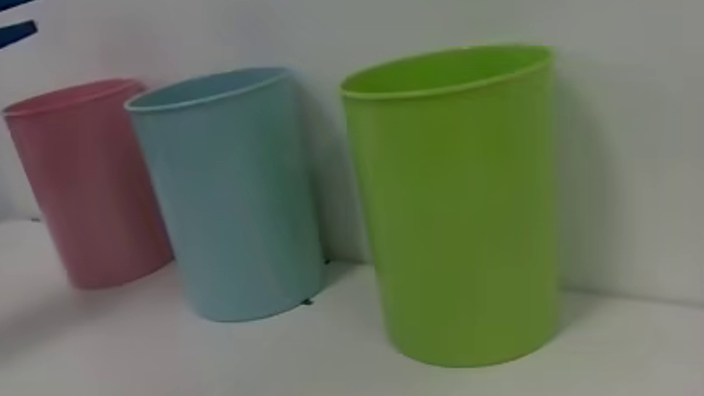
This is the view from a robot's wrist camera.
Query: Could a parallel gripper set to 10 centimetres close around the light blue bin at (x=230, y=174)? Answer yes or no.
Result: no
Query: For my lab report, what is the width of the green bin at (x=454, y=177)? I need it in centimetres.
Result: 13.5 centimetres
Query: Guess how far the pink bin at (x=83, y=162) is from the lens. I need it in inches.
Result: 28.9 inches
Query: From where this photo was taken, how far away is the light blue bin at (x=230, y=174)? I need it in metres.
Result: 0.597 metres
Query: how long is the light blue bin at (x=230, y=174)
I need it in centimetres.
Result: 25.0 centimetres
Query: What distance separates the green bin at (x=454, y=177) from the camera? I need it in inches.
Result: 17.9 inches
